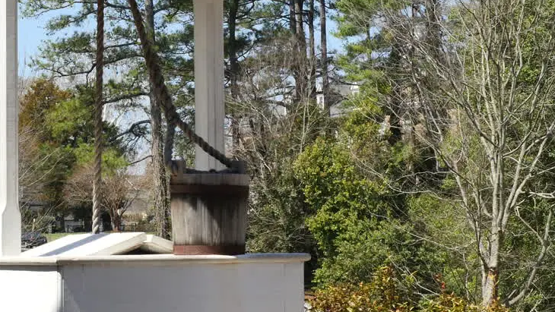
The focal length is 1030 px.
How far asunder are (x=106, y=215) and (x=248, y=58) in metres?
10.2

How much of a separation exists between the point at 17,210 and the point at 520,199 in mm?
13430

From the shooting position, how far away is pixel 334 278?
22400mm

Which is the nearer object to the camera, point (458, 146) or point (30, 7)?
point (458, 146)

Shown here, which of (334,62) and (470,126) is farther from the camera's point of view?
(334,62)

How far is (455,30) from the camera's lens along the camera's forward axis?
55.1 ft

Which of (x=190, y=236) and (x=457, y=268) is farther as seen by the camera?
(x=457, y=268)

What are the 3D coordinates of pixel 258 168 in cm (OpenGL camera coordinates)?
(-47, -29, -2481)

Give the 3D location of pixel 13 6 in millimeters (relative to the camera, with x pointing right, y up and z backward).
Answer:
(-1016, 577, -3876)

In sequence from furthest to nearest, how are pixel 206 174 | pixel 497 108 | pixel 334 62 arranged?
1. pixel 334 62
2. pixel 497 108
3. pixel 206 174

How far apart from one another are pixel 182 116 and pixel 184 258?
2423 cm

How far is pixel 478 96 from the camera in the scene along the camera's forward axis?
1588cm

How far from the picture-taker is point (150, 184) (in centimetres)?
2959

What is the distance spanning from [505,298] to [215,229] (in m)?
13.8

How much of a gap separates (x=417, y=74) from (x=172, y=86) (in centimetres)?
1024

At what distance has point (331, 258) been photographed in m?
23.2

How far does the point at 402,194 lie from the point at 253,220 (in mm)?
3441

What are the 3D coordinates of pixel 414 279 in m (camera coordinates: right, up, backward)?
(2.35, -2.13, -17.97)

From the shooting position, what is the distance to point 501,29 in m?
16.0

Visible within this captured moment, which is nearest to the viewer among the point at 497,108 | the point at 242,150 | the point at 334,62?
the point at 497,108

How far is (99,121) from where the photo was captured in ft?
13.8

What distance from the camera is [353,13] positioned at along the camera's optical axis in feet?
76.8

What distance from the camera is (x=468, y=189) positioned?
17141mm
